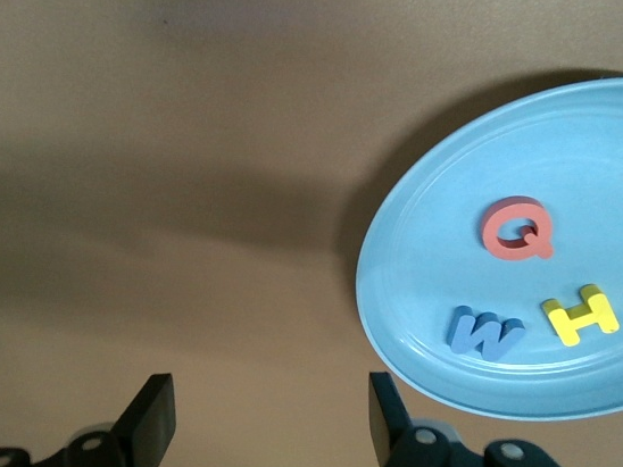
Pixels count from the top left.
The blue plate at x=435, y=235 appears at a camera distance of 227 millimeters.
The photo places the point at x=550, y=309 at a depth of 238 millimeters.
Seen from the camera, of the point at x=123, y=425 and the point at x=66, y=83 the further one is the point at x=66, y=83.
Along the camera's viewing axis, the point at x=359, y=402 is 306 millimeters out.
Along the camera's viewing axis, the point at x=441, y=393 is 261 millimeters out.
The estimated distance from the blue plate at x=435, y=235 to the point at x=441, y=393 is 100 millimeters.
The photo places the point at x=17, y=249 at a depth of 264 millimeters.
